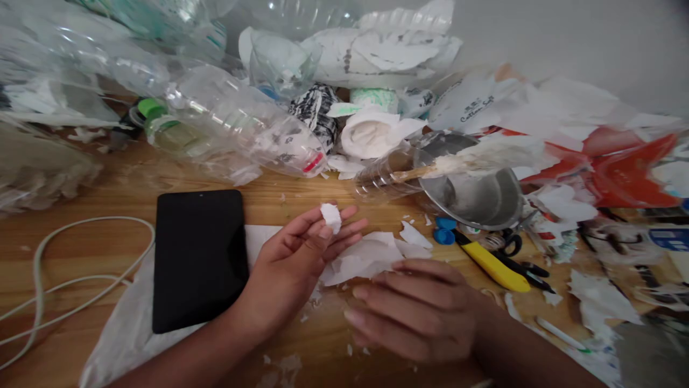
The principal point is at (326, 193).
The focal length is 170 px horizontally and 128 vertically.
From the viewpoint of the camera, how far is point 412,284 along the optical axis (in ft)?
0.394

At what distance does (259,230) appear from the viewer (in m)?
0.197

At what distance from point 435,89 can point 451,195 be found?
261 millimetres

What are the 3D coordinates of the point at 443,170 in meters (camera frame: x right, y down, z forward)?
(0.110, -0.029, 0.160)

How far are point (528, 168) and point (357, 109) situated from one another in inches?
13.64

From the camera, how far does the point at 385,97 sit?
20.7 cm

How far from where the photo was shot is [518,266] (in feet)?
0.909

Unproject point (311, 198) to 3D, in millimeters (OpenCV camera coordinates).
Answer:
(-21, 9, 229)

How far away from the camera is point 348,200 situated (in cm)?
24.5

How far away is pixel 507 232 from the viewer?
29.6cm

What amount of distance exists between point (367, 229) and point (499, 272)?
221 millimetres

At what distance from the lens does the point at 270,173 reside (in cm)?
22.8

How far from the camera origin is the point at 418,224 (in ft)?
0.864

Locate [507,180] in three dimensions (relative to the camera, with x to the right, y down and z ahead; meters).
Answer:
(0.287, -0.027, 0.270)

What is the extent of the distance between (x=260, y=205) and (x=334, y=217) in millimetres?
96

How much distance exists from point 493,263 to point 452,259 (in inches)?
2.53

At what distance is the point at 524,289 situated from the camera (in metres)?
0.258
